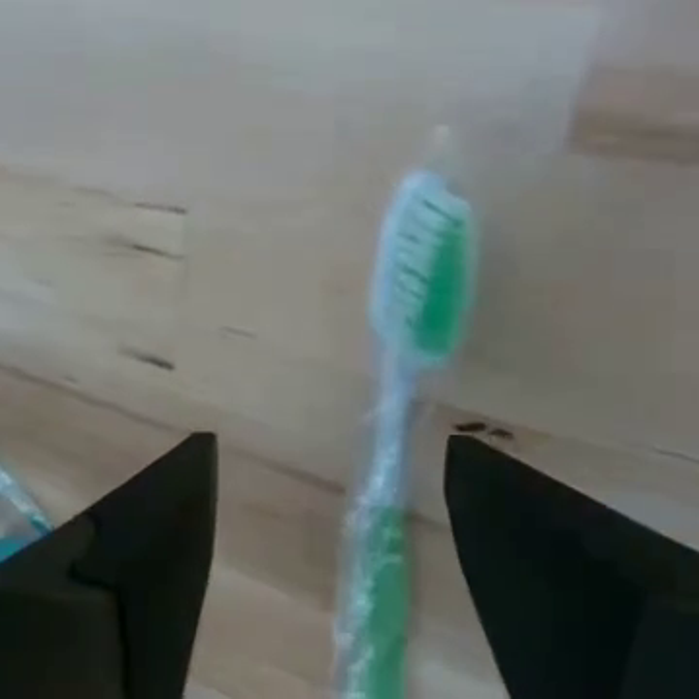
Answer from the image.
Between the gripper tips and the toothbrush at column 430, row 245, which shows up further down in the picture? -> The gripper tips are further down in the picture.
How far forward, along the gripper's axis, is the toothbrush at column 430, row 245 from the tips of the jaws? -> 1.6 centimetres in the pointing direction.
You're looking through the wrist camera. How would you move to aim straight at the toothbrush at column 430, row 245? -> Shift 1.7 centimetres to the right and 3.4 centimetres up.
